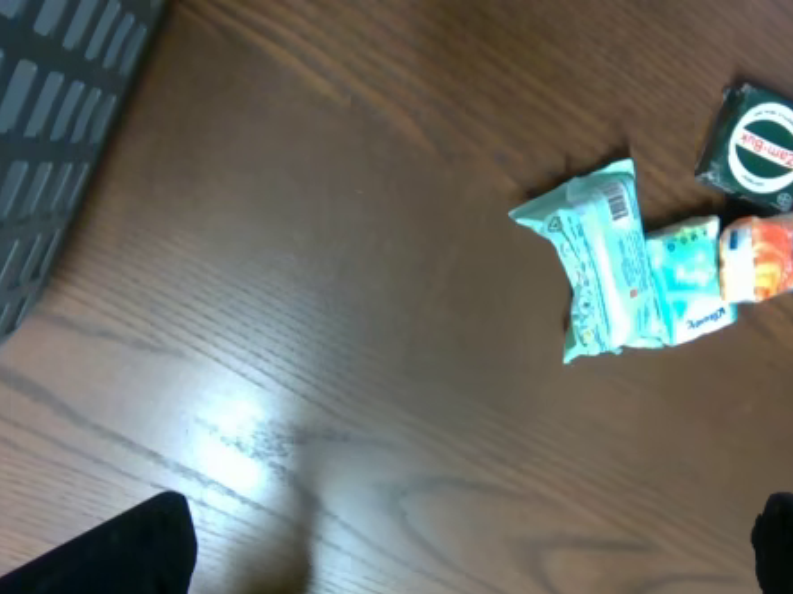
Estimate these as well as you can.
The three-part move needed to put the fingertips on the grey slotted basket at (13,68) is sixteen centimetres left, six centimetres up and fifteen centimetres forward.
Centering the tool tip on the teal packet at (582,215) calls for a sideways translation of seven centimetres right.
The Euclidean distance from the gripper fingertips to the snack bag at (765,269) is thirty-three centimetres.
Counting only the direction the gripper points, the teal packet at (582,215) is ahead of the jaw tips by twenty-seven centimetres.
